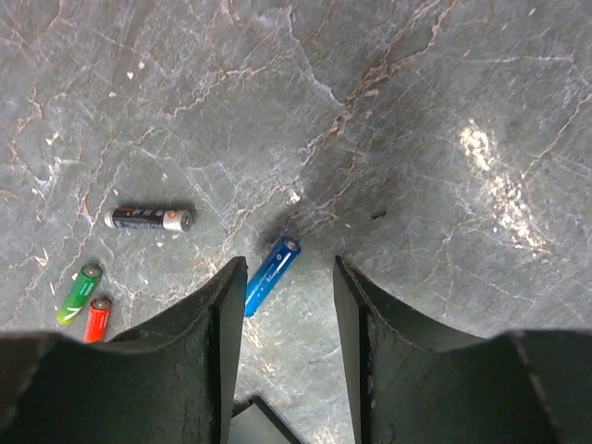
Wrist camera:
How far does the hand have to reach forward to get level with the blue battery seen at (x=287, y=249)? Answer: 0.5 cm
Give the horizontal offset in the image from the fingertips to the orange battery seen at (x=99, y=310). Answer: Left by 10.2 cm
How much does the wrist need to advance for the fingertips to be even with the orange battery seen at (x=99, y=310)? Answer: 0.6 cm
